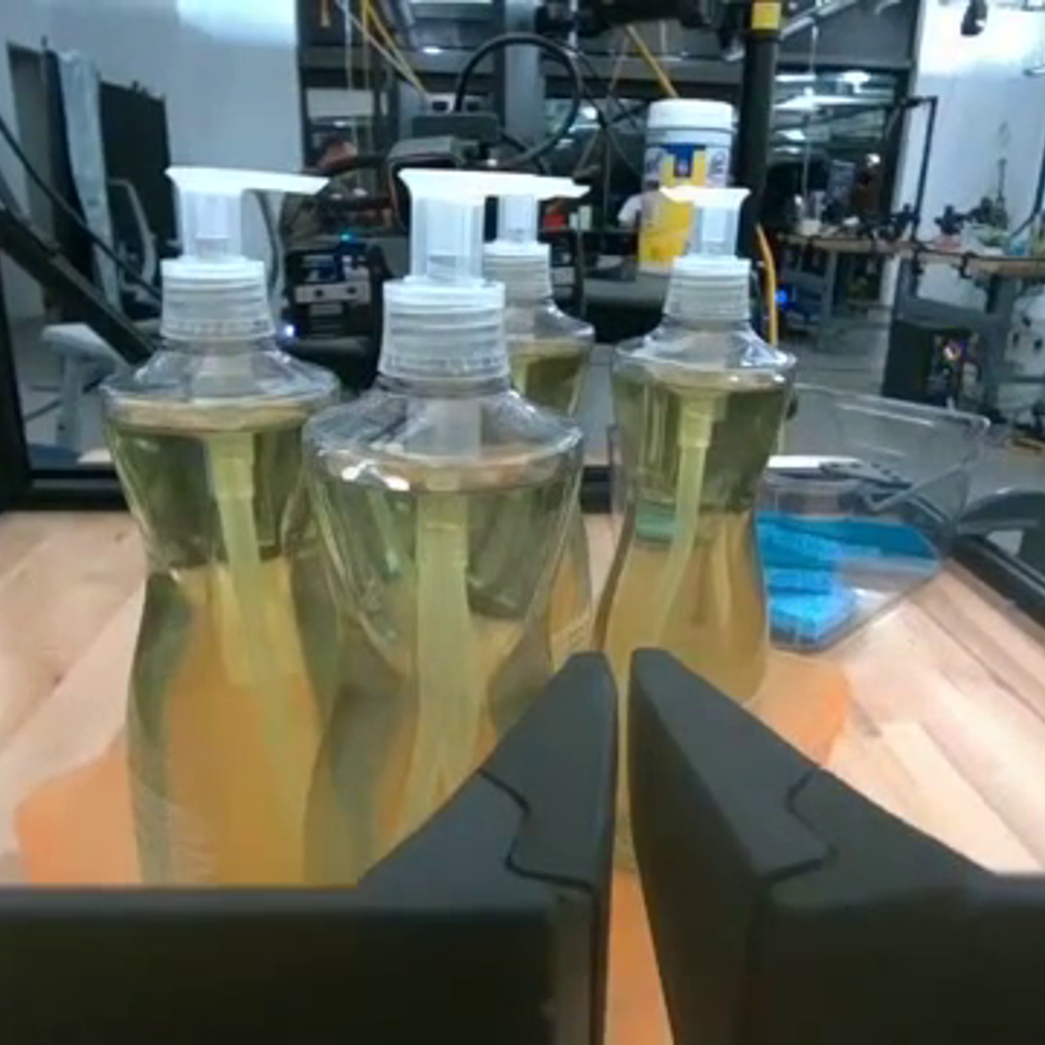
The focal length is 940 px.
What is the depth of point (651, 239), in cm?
121.4
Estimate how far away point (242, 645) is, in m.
0.25
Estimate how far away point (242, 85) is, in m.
5.71
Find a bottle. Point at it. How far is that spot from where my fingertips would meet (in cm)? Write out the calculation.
Where the fingertips would meet: pixel (625, 689), depth ≈ 10.9 cm
Bottle: pixel (442, 465), depth ≈ 19.4 cm
Forward = object depth - fingertip depth = 19.4 - 10.9 = 8.5 cm
Right of the fingertips ≈ -2.9 cm
Down from the fingertips ≈ -3.1 cm
Straight-line distance = sqrt(forward^2 + right^2 + down^2) = sqrt(8.5^2 + (-2.9)^2 + (-3.1)^2) = 9.5 cm
